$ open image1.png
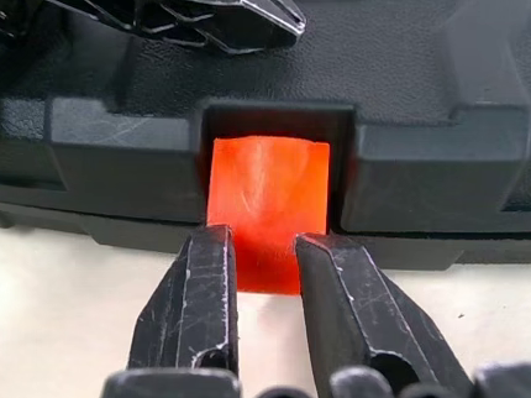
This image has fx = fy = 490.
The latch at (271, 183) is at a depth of 121 mm.
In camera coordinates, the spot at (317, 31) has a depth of 144 mm.
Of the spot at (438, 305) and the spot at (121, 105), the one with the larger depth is the spot at (438, 305).
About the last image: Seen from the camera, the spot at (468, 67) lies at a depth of 133 mm.
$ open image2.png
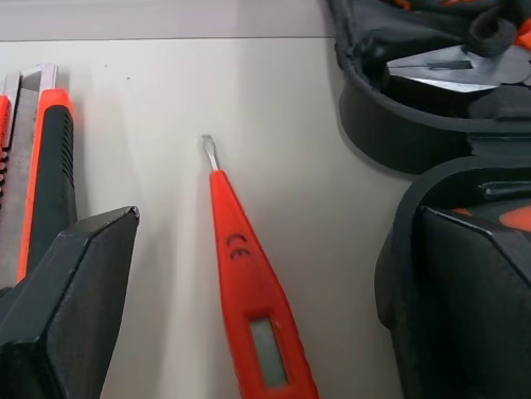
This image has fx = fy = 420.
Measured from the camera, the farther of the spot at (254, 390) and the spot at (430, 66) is the spot at (430, 66).
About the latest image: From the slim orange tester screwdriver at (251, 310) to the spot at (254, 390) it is 19 mm.
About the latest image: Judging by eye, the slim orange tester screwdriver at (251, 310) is 106 mm from the camera.
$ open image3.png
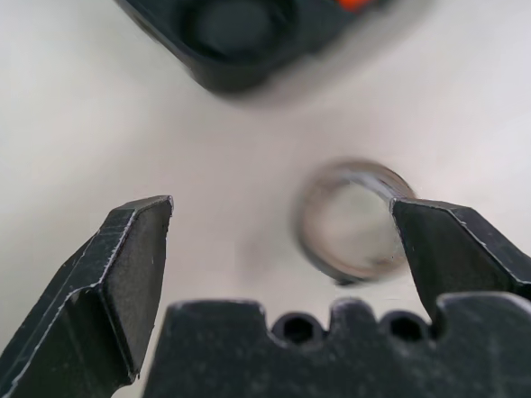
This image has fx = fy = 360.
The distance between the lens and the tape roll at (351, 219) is 166 mm.
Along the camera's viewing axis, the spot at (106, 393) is 63 mm out.
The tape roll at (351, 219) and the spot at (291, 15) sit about 108 mm from each other.
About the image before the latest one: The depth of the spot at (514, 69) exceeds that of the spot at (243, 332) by 40 mm.
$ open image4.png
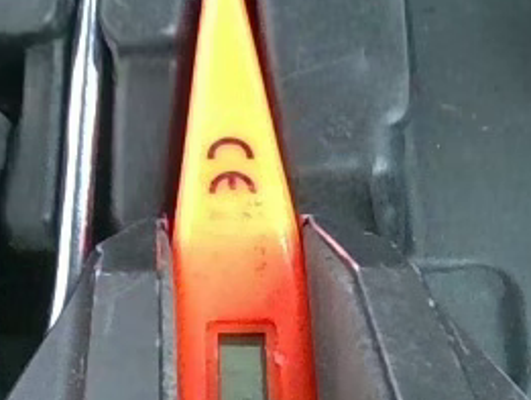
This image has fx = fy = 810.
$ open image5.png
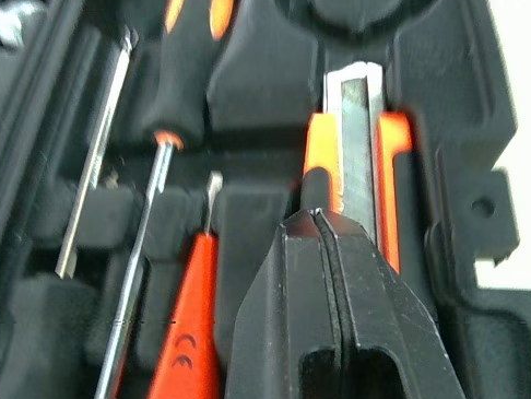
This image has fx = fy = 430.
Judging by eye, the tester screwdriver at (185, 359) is 108 mm from the camera.
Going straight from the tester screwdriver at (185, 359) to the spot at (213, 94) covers 82 mm.
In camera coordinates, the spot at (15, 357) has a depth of 118 mm.
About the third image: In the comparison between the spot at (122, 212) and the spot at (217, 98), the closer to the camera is the spot at (122, 212).
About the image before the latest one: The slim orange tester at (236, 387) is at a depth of 86 mm.
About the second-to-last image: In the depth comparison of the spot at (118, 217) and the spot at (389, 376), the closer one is the spot at (389, 376).
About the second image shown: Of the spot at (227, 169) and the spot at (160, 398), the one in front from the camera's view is the spot at (160, 398).
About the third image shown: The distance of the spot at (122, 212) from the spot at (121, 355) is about 28 mm.
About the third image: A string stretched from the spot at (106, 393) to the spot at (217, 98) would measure 153 mm.
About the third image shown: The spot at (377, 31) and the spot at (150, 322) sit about 196 mm from each other.
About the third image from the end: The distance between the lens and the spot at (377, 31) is 203 mm.
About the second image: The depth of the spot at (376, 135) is 135 mm.
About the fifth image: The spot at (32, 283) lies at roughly 124 mm from the camera.
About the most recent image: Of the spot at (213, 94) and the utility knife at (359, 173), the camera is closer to the utility knife at (359, 173).
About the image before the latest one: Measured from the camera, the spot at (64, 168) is 110 mm away.
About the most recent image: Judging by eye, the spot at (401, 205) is 111 mm from the camera.
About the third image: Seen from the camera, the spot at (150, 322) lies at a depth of 79 mm.
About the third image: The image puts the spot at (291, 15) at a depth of 183 mm.
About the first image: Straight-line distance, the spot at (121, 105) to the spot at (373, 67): 68 mm.
